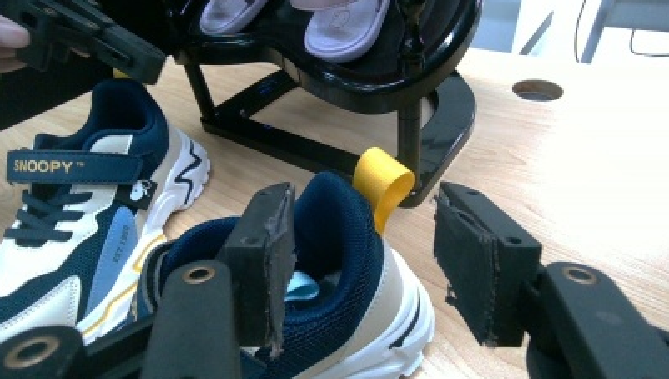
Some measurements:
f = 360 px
The depth of the surface at (x=396, y=70) is 8.8 in.
Between the surface at (x=229, y=27) and the surface at (x=10, y=309), the one that comes first in depth is the surface at (x=10, y=309).
From the lens, the surface at (x=19, y=174) is about 9.1 in away.
The range from the camera to the surface at (x=197, y=162) is 12.4 in.
The real-world distance between the surface at (x=10, y=309) and the surface at (x=19, y=174) is approximately 3.4 in.
